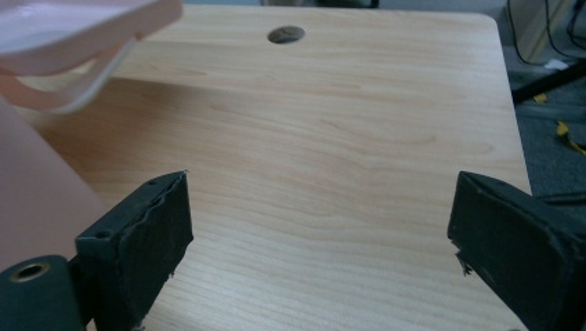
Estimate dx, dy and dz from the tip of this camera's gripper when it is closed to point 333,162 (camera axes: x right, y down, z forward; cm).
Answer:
(2.5, -0.9, 13.5)

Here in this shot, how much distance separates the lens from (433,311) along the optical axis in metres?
0.169

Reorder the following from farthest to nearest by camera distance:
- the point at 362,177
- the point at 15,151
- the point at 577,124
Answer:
the point at 577,124
the point at 362,177
the point at 15,151

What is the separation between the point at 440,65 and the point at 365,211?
8.16 inches

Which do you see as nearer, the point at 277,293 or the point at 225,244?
the point at 277,293

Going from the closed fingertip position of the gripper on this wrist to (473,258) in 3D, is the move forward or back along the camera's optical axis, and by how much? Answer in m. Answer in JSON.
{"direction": "back", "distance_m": 0.030}

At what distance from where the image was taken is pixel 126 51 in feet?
0.699

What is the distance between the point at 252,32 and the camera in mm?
418

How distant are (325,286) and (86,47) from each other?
0.207m

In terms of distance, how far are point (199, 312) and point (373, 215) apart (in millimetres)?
129

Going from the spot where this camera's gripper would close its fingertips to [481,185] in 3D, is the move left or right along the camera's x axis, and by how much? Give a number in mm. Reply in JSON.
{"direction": "right", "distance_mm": 41}

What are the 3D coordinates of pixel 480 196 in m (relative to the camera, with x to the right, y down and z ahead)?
(0.049, 0.008, 0.078)

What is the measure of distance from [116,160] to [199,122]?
3.27 inches

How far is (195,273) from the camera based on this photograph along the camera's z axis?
196 mm

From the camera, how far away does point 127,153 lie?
0.915ft

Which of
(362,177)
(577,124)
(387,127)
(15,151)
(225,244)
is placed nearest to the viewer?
(15,151)

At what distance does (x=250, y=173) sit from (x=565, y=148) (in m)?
1.241

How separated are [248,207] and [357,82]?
18.2cm

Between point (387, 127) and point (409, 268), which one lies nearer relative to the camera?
point (409, 268)

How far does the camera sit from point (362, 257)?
0.193m

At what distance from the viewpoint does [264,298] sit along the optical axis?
182 mm

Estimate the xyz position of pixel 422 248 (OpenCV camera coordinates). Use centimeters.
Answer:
(8.4, 5.4, 19.3)

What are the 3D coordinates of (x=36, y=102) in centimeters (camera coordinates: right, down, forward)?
(-15.8, -3.9, 18.4)

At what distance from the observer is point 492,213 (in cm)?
7.5

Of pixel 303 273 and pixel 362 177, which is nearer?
pixel 303 273

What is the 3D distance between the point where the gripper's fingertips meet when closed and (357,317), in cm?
10.3

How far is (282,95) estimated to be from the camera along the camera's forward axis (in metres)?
0.313
